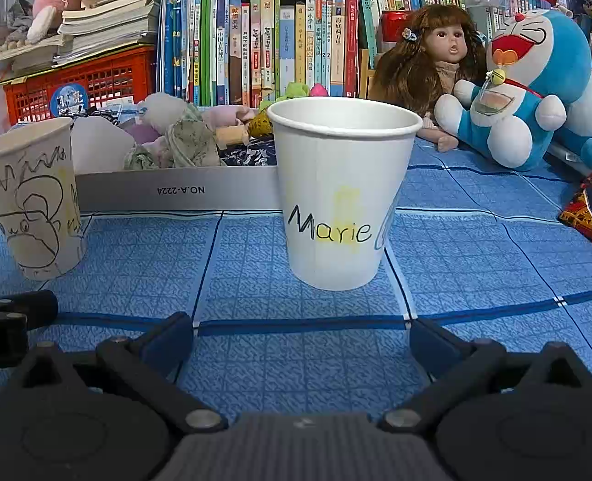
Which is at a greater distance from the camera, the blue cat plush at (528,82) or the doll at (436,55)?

The doll

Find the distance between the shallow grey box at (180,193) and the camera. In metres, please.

Approximately 0.240 metres

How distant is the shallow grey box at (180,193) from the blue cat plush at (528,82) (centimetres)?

Approximately 39.8 centimetres

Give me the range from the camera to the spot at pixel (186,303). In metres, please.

Approximately 0.169 metres

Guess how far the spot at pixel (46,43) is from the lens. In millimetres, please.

Approximately 419 millimetres

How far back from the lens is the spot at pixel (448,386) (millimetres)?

Approximately 66 millimetres

